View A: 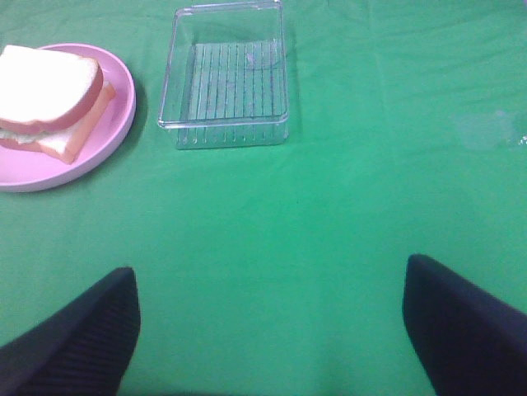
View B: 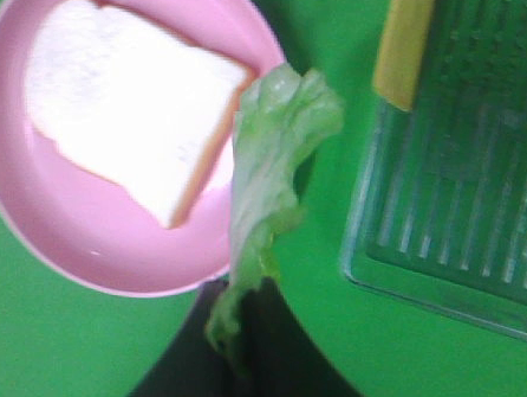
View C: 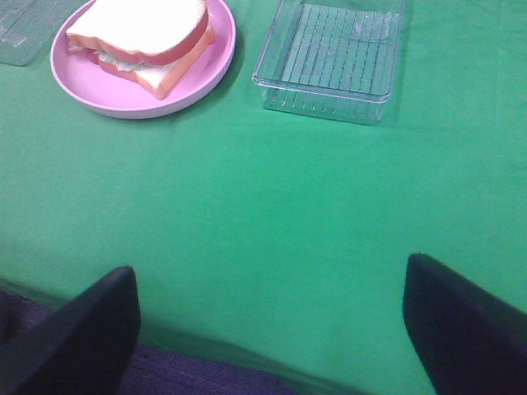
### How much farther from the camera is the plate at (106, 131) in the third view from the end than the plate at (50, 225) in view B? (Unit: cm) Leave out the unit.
7.8

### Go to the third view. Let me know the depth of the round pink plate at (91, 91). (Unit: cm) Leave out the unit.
43.7

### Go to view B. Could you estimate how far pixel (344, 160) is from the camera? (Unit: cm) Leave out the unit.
33.6

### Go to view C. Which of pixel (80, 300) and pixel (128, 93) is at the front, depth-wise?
pixel (80, 300)

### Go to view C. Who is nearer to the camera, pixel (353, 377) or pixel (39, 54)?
pixel (353, 377)

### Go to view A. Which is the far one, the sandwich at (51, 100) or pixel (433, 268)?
sandwich at (51, 100)

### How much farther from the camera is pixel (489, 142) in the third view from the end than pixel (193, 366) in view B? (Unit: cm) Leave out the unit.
35.1

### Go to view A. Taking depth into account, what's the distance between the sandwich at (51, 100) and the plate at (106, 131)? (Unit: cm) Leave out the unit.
6.1

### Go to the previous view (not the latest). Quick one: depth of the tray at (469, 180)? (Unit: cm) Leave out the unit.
32.2

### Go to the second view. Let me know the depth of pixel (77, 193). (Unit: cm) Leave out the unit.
37.1

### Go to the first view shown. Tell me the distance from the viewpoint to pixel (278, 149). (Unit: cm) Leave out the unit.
43.7

